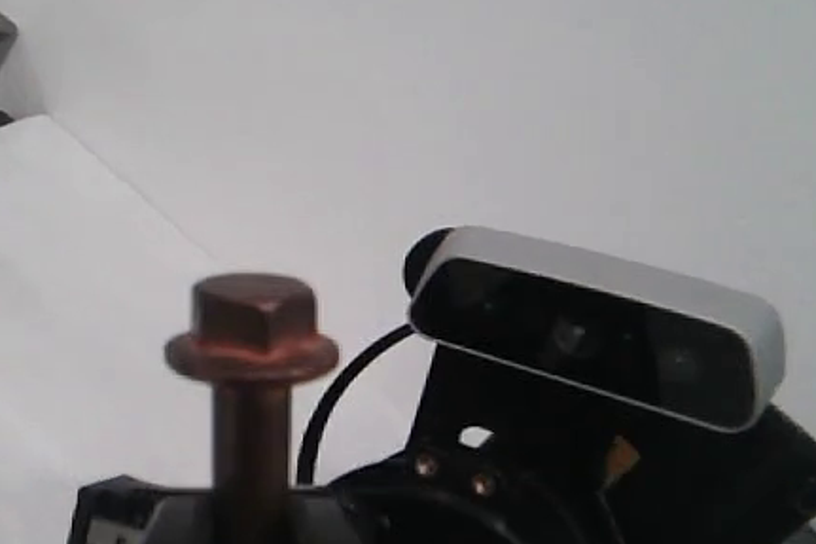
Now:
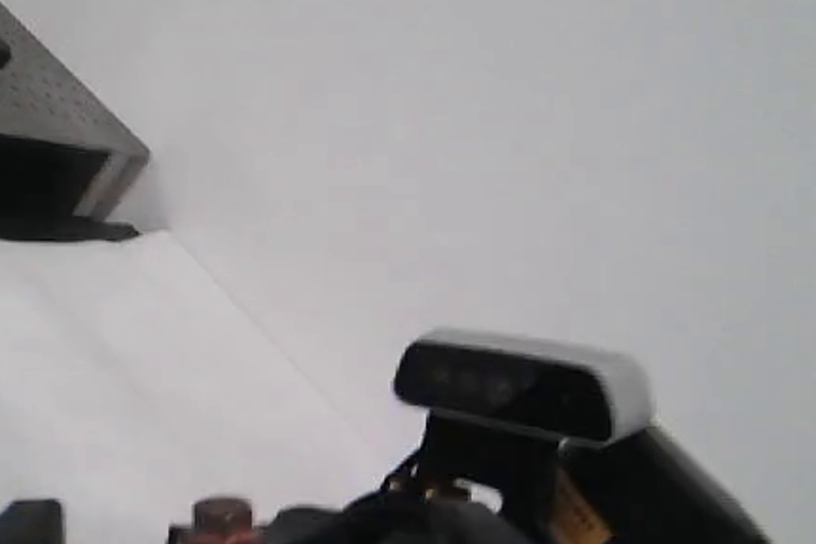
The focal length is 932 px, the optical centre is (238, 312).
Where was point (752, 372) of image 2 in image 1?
[677, 210]
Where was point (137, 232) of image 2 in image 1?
[10, 118]
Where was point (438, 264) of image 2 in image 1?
[342, 126]
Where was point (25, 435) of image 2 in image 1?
out of view
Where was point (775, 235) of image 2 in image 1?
[695, 58]
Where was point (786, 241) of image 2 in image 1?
[707, 63]
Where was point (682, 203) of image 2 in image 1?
[596, 32]
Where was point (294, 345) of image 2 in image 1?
[197, 232]
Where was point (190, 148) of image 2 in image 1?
[61, 21]
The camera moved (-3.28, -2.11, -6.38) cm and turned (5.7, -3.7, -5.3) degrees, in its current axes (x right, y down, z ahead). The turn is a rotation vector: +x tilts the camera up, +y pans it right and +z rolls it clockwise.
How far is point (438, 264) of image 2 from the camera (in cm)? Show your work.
Same point in image 1: (342, 126)
Lens distortion: small
Without the rotation = (342, 126) rotated by (-5.7, 3.7, 5.3) degrees = (414, 232)
Shift in y = 232 − 264 = -32 px
Pixels from centre = 232 − 312 = -80 px
Depth = (focal length × move down − pixels from centre × move ahead) ÷ shift = (932 × (-2.11) − (-80) × (-6.38)) ÷ (-32) = (-1966.52 − 510.4) ÷ (-32) = -2476.92 ÷ (-32) = 77.4 cm
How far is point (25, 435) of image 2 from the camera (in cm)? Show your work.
Same point in image 1: out of view, so can't triangulate
Depth ≈ 50.9 cm
